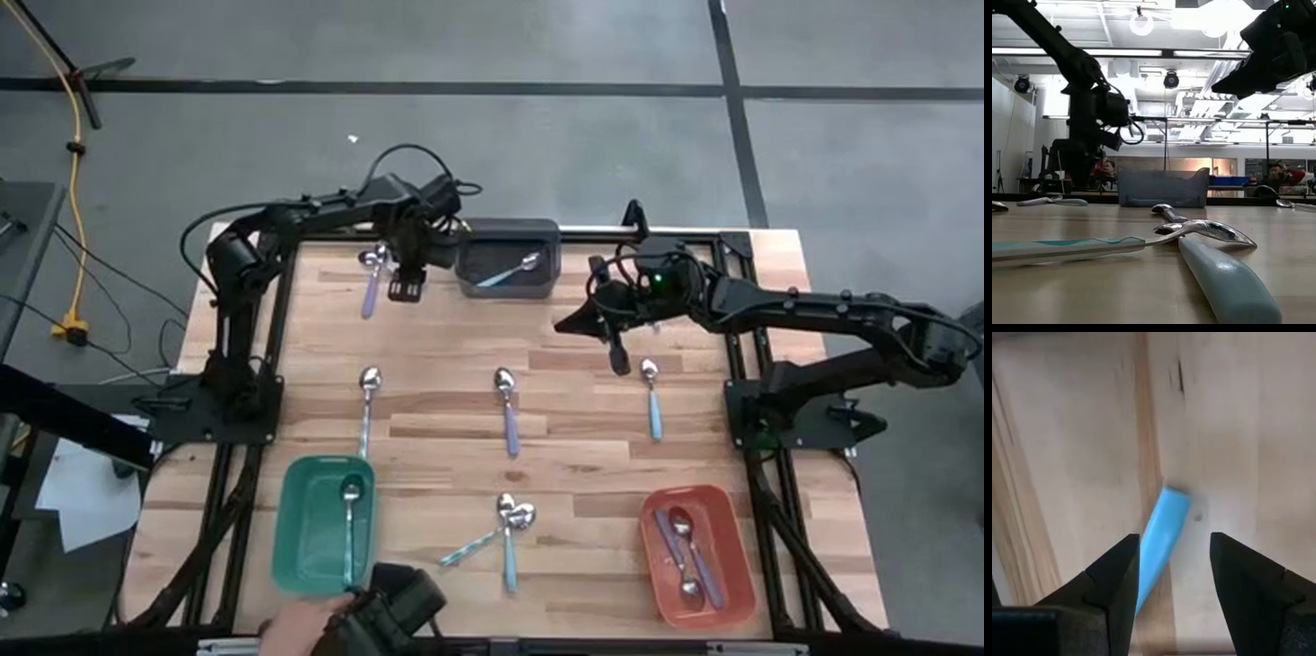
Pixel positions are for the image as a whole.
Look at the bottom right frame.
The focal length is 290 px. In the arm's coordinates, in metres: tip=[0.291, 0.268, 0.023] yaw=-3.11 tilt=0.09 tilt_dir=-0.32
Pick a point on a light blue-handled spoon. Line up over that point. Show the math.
Light blue-handled spoon: pixel (1164, 526)
Spot straight below the gripper: (1179, 522)
Offset right in the image ≈ -0.007 m
Offset up in the image ≈ -0.002 m
Image right, in the arm's axes = (cos(yaw), sin(yaw)) = (cos(-3.11), sin(-3.11)) = (-1.000, -0.032)
Image up, in the arm's axes = (-sin(yaw), cos(yaw)) = (0.032, -1.000)
Move = offset right × image right + offset up × image up = -0.007 × (-1.000, -0.032) + (-0.002) × (0.032, -1.000) = (0.007, 0.002) m
Target = tip + move = (0.291, 0.268) + (0.007, 0.002) = (0.298, 0.270) m
Distance to move = √(0.007² + 0.002²) = 0.007 m
Lined up already (within 0.02 m)? 0.007 < 0.02, so yes
